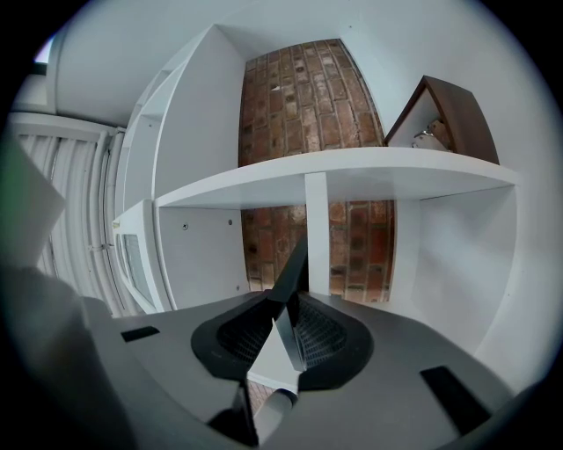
What depth would a depth sensor at the camera report for pixel (216, 235)? [cm] No need to be exact. Just the number.

29

Which is at less depth: pixel (237, 183) or pixel (244, 117)?

pixel (237, 183)

Could you work out the distance between pixel (281, 261) and pixel (237, 183)? [cm] No need to be exact. Just the number.

36

Would you say pixel (281, 261) lies more than 100 centimeters from where the camera is?

No.

25 centimeters — is pixel (383, 270) closer than that to the camera?

No.

depth of pixel (395, 168)
[cm] No need to be exact. Just the number.

7

